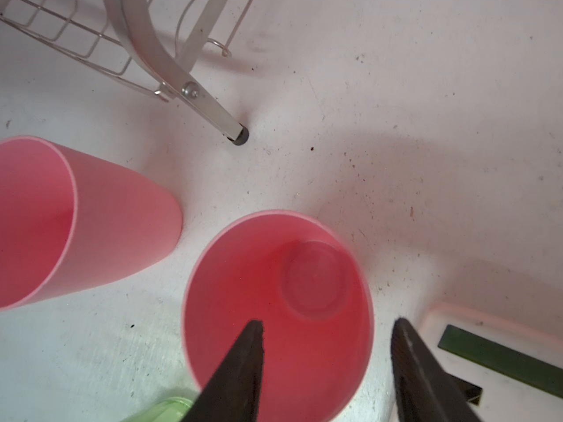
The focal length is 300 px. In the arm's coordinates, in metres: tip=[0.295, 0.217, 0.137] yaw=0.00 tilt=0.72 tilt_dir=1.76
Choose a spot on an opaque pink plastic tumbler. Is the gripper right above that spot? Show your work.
Opaque pink plastic tumbler: pixel (317, 306)
Where the gripper would land: (346, 284)
Offset right in the image ~ -0.020 m
Offset up in the image ~ -0.013 m
Image right, in the arm's axes = (cos(yaw), sin(yaw)) = (cos(0.00), sin(0.00)) = (1.000, 0.000)
Image up, in the arm's axes = (-sin(yaw), cos(yaw)) = (0.000, 1.000)
Move = offset right * image right + offset up * image up = -0.020 * (1.000, 0.000) + (-0.013) * (0.000, 1.000) = (-0.020, -0.013) m
Goal = tip + move = (0.295, 0.217) + (-0.020, -0.013) = (0.275, 0.204) m
Length of the move = sqrt((-0.020)**2 + (-0.013)**2) = 0.024 m
Lined up (within 0.02 m)? 0.024 >= 0.02, so no
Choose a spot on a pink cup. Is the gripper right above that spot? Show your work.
Pink cup: pixel (54, 221)
Where the gripper would land: (346, 284)
Offset right in the image ~ -0.188 m
Offset up in the image ~ 0.040 m
Image right, in the arm's axes = (cos(yaw), sin(yaw)) = (cos(0.00), sin(0.00)) = (1.000, 0.000)
Image up, in the arm's axes = (-sin(yaw), cos(yaw)) = (0.000, 1.000)
Move = offset right * image right + offset up * image up = -0.188 * (1.000, 0.000) + 0.040 * (0.000, 1.000) = (-0.188, 0.040) m
Goal = tip + move = (0.295, 0.217) + (-0.188, 0.040) = (0.107, 0.257) m
Length of the move = sqrt((-0.188)**2 + 0.040**2) = 0.192 m
Lined up (within 0.02 m)? 0.192 >= 0.02, so no
